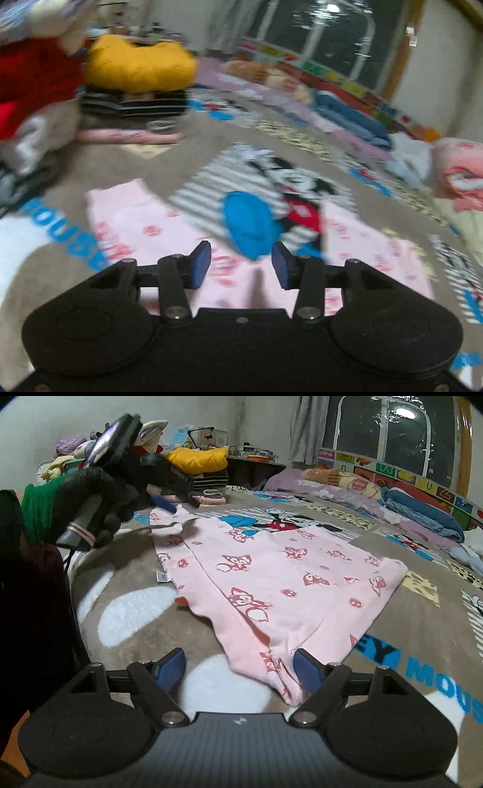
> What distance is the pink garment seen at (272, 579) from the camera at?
247 mm
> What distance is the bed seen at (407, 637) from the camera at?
194 mm
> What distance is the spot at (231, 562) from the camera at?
276 mm
